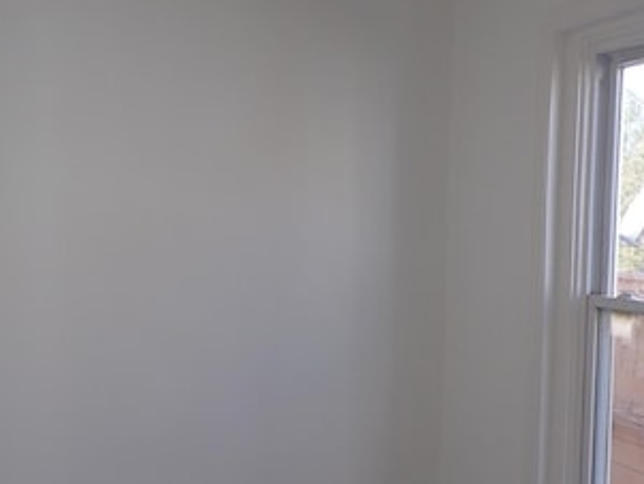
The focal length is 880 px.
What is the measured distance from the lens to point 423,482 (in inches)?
133

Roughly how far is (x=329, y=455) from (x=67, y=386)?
0.97m

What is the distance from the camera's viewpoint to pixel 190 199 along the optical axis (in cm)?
304

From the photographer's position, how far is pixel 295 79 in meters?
3.19

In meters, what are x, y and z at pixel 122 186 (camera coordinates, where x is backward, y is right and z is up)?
(-2.95, -0.64, 0.17)

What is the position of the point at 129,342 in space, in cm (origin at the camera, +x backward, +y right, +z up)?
(-296, -63, -34)

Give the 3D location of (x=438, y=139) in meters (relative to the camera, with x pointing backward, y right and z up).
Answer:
(-3.41, 0.45, 0.39)

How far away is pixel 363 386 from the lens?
10.8 ft

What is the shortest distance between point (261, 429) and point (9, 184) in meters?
1.16

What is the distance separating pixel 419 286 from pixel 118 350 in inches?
45.2

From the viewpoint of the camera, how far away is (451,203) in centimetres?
340

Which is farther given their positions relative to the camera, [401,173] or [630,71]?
[401,173]

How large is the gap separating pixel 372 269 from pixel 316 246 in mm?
242

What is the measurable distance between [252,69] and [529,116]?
965mm

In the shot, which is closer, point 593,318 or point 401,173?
point 593,318

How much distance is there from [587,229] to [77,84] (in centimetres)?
168

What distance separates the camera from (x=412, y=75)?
3.37 m

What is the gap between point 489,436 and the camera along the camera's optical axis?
3.12 metres

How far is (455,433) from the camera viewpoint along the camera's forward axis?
3.33 m

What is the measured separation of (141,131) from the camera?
298 cm
